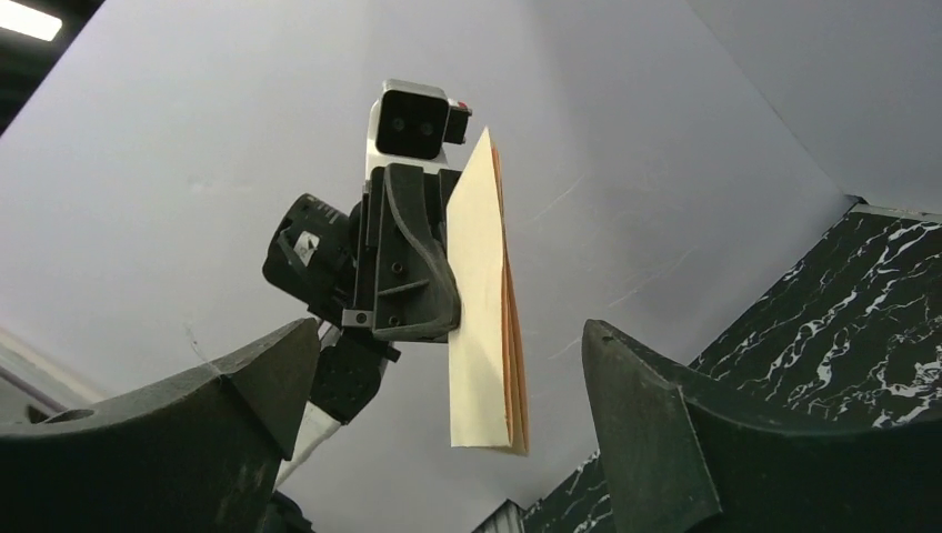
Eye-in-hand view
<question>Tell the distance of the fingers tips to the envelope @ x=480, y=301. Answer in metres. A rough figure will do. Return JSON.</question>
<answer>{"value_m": 0.04}</answer>
